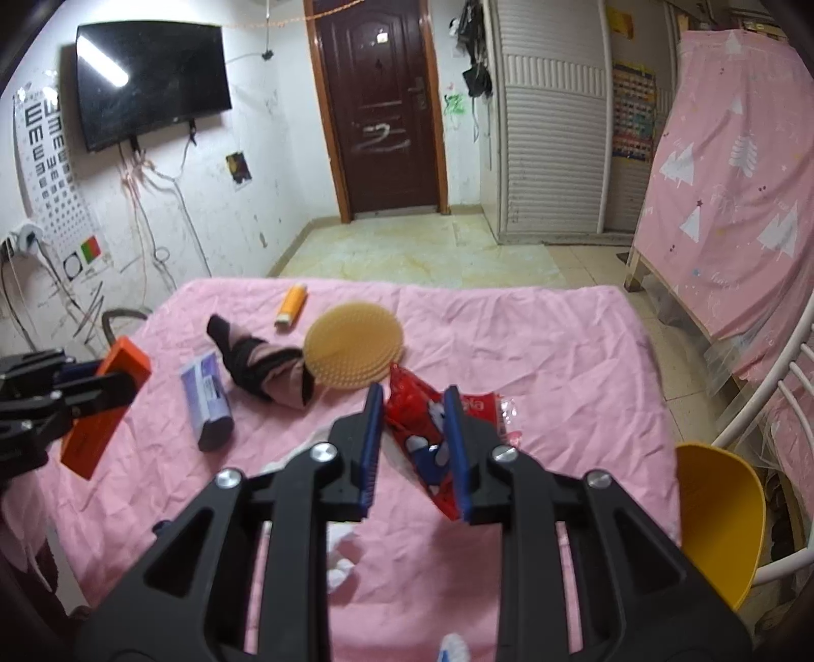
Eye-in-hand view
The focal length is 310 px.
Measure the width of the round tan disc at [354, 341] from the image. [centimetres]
7.4 centimetres.
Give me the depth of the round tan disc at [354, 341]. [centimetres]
22.5 centimetres.
